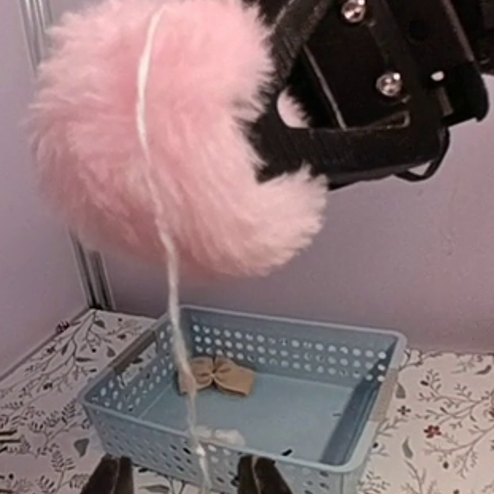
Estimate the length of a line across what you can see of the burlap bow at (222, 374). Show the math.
Physical span ~ 7.4 cm
Edges: (193, 374), (253, 376)
Span in pixels = sqrt((253 - 193)**2 + (376 - 374)**2) = 60 px
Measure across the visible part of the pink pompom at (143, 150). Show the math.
Physical span ~ 4.1 cm
Edges: (42, 190), (263, 105)
Span in pixels = sqrt((263 - 42)**2 + (190 - 105)**2) = 237 px
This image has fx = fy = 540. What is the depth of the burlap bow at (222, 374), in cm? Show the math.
Distance from the camera = focal length * physical span / span in pixels = 540 * 7.4 / 60 = 66.6 cm
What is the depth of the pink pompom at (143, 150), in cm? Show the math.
Distance from the camera = focal length * physical span / span in pixels = 540 * 4.1 / 237 = 9.3 cm
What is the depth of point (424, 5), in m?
0.14
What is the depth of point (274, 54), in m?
0.10
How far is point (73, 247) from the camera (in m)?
0.90
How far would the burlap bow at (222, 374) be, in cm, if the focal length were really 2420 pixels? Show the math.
Distance from the camera = focal length * physical span / span in pixels = 2420 * 7.4 / 60 = 298.5 cm
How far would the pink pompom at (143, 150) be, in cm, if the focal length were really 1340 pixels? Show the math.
Distance from the camera = focal length * physical span / span in pixels = 1340 * 4.1 / 237 = 23.2 cm
